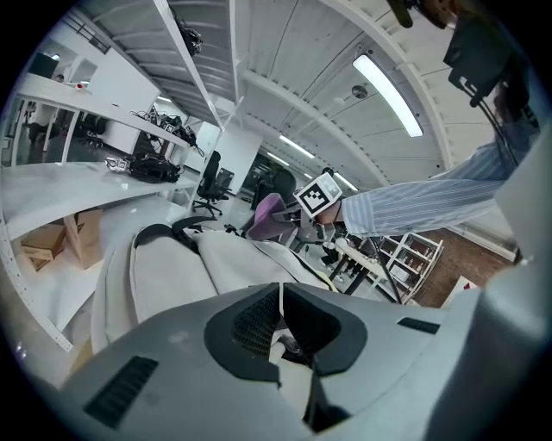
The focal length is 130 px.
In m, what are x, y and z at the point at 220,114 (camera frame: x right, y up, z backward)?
(-2.052, 3.769, -3.621)

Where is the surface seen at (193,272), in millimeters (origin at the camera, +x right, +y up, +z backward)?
(-117, -72, -154)

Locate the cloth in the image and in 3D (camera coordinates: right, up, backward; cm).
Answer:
[267,211], at (-3.3, 2.8, -39.7)

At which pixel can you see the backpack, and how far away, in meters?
[172, 267], 0.135 meters

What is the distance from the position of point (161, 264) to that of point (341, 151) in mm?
4123

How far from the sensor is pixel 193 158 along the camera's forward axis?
4219mm

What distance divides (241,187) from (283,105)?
3391 millimetres

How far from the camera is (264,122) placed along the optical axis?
145.90 inches

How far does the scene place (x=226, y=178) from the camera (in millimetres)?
4950

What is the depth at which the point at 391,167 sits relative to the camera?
249.4 centimetres

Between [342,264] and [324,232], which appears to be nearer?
[324,232]

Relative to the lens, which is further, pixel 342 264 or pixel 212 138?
pixel 212 138

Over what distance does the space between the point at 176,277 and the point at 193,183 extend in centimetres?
179.7

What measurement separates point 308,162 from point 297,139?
1.28 meters

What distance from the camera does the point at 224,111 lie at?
10.637 feet

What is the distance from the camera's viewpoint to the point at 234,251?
0.26m

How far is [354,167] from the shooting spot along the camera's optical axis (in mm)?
3601

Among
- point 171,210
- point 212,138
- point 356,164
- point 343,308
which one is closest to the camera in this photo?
point 343,308

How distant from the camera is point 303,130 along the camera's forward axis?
3.19 meters
